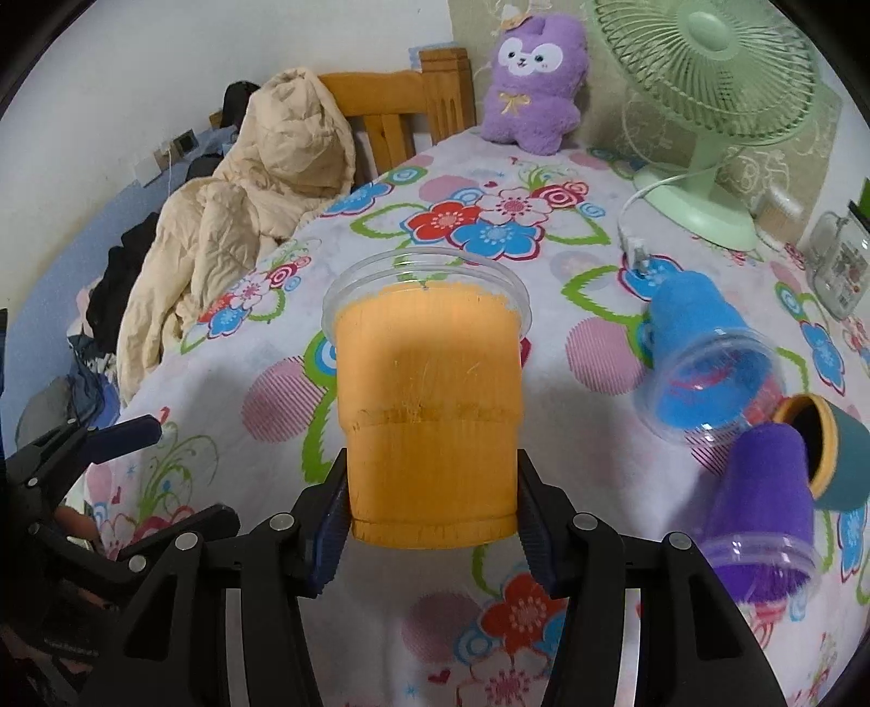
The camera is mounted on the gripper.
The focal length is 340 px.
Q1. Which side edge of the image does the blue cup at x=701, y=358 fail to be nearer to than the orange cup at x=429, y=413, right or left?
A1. Left

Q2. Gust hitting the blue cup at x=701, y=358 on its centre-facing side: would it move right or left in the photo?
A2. Right

